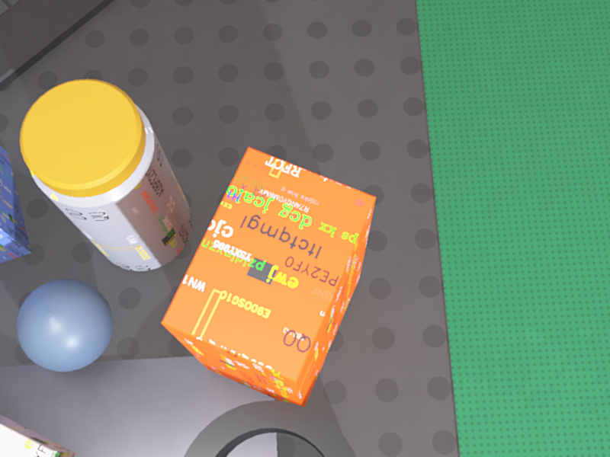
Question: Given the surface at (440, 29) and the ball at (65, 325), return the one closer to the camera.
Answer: the ball at (65, 325)

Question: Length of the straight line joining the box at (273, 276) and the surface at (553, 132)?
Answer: approx. 48.3 inches

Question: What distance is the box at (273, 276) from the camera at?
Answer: approx. 13.6 inches

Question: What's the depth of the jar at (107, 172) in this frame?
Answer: approx. 14.6 inches

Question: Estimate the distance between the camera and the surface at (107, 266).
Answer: approx. 20.2 inches

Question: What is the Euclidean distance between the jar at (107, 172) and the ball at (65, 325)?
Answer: approx. 4.6 inches

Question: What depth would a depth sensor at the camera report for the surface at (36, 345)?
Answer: approx. 17.4 inches

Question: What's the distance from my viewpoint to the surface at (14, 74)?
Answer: approx. 21.7 inches

